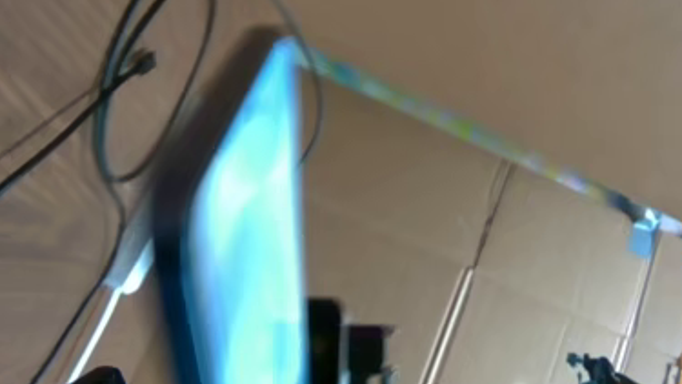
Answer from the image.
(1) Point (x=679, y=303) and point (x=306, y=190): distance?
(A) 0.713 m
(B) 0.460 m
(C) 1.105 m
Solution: A
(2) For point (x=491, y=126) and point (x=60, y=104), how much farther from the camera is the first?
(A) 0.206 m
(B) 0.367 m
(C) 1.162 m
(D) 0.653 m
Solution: D
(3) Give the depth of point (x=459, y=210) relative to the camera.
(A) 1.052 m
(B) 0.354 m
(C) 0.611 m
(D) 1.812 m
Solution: A
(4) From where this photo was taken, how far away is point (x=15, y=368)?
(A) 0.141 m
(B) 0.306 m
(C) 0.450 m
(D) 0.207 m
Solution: C
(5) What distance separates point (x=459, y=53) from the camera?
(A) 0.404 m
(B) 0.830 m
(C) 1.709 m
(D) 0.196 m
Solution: B
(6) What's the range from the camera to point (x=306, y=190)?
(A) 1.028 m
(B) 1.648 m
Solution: A
